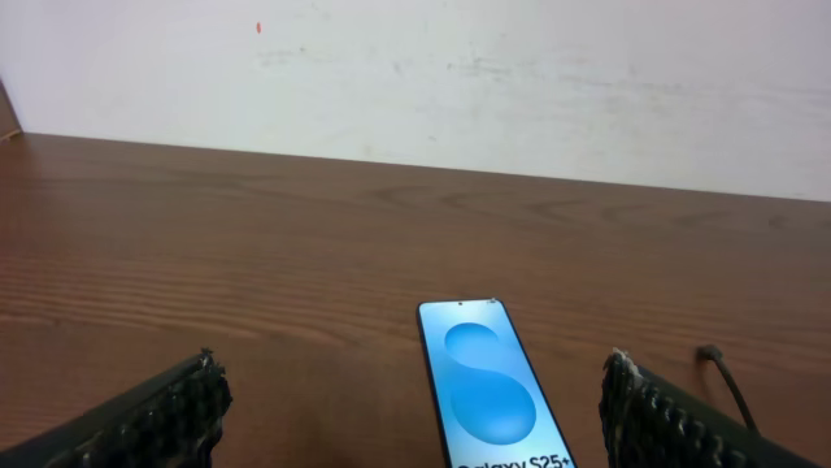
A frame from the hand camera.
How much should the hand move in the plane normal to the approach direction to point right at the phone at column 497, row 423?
right by 5.0 centimeters, down by 15.1 centimeters
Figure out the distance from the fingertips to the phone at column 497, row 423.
19.6 centimeters
